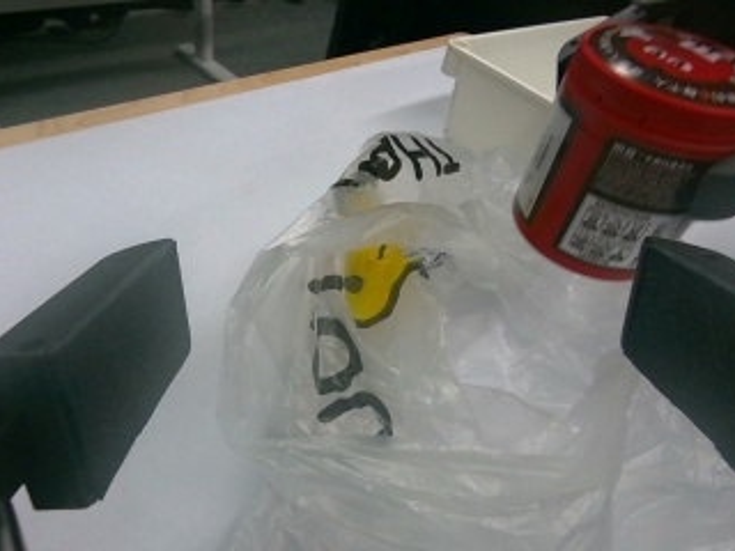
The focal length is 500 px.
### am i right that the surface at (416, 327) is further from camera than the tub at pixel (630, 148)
yes

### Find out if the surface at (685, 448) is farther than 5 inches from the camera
yes

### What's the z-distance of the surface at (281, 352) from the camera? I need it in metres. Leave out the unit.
0.161

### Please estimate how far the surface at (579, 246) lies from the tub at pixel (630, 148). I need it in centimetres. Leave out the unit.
4.0

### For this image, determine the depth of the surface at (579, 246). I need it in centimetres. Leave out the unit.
18.2

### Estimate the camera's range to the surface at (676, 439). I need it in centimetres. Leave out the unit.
25.5

